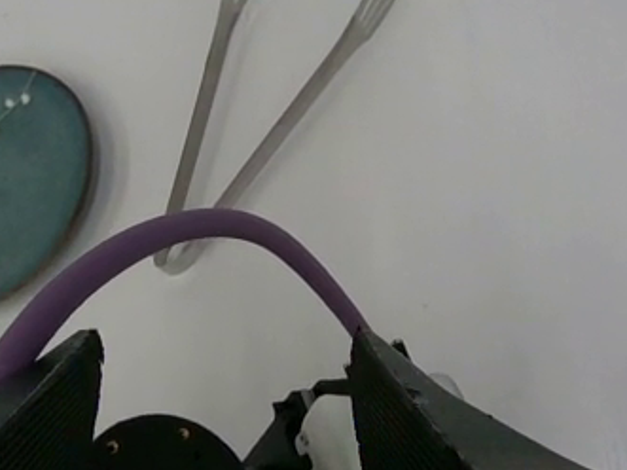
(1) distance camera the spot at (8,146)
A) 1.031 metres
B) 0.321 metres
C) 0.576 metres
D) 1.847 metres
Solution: C
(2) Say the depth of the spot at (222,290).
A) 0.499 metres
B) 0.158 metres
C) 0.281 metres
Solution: A
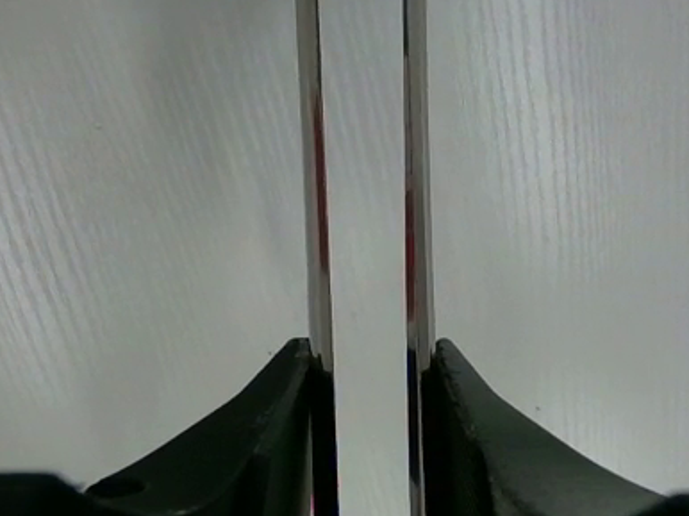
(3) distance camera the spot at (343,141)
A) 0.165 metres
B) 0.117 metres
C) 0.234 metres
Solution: C
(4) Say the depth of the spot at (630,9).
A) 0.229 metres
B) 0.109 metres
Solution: A
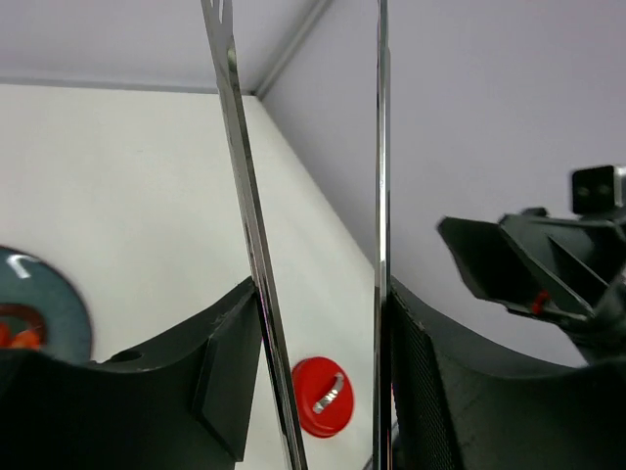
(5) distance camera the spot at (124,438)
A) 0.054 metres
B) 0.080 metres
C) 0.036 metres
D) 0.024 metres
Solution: A
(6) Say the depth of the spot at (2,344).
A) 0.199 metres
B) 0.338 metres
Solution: B
